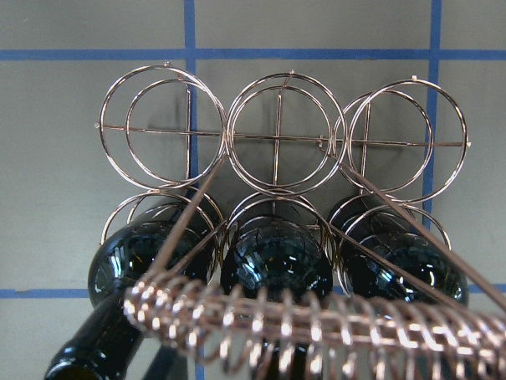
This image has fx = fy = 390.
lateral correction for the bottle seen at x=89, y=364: Left by 7.8 cm
